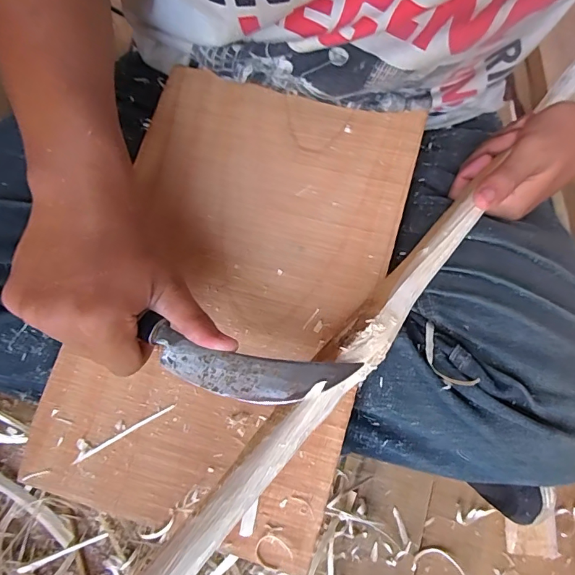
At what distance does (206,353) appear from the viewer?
244mm

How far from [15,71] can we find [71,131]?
5.4 cm

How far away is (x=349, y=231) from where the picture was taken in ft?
1.03

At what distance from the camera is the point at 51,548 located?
41.4 cm

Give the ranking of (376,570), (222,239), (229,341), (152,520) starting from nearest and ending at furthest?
(229,341)
(152,520)
(222,239)
(376,570)

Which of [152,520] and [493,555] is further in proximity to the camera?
[493,555]

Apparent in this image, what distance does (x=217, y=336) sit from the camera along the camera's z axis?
0.24 meters

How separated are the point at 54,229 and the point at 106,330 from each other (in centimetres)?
6.9

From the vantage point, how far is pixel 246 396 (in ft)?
0.76

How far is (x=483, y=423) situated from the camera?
0.844 ft

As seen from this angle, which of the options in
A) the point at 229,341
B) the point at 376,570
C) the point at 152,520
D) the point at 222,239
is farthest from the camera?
the point at 376,570

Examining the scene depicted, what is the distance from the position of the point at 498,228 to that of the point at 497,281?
52 millimetres

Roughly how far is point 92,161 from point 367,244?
0.18 metres

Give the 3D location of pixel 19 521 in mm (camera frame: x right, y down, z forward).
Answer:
(-249, 218, 416)

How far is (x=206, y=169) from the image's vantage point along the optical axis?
345 millimetres

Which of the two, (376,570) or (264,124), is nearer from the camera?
(264,124)

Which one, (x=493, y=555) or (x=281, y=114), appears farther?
(x=493, y=555)

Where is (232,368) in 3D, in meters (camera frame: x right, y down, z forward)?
(-0.029, 0.044, 0.238)

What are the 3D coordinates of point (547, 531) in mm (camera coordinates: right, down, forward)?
(240, 225, 383)

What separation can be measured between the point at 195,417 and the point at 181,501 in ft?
0.17

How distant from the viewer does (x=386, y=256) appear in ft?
1.01

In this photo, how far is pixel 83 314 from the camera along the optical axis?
0.23 m

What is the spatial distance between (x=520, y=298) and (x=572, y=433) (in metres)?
0.08
